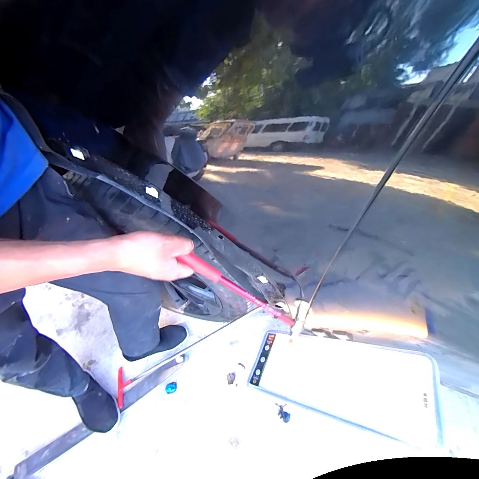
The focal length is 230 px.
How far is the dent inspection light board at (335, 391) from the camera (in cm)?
53.7
